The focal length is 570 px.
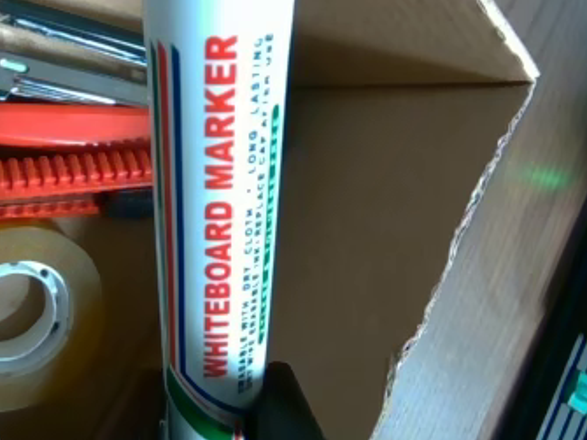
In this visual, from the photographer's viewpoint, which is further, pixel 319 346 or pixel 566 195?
pixel 566 195

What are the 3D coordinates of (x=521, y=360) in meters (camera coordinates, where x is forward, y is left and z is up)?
(0.381, -0.138, -0.086)

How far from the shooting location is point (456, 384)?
13.38 inches

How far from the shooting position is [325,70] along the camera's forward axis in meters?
0.190

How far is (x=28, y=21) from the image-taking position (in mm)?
151

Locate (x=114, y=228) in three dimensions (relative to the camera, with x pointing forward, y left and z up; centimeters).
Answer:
(18.6, 6.1, -0.3)

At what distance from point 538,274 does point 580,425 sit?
109mm

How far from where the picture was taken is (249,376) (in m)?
0.077

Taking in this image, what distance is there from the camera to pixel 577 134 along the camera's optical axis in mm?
373

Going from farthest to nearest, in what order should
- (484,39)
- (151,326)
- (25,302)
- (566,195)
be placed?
(566,195), (151,326), (25,302), (484,39)

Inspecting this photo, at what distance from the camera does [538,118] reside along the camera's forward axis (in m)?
0.342

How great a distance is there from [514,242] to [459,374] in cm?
8.1

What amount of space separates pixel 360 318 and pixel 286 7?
10.5 centimetres

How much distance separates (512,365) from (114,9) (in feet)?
1.037

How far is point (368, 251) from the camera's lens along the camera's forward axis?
0.158 metres

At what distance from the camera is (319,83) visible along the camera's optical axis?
20.1 cm

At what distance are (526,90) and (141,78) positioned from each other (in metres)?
0.111

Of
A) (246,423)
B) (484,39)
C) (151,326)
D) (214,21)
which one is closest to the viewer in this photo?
(214,21)

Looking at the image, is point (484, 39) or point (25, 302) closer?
point (484, 39)

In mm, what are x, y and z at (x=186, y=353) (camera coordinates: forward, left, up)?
(73, 14, -17)

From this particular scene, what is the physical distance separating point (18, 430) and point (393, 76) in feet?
0.538

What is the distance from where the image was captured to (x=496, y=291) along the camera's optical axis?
1.142 feet

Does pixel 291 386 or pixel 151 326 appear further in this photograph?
pixel 151 326
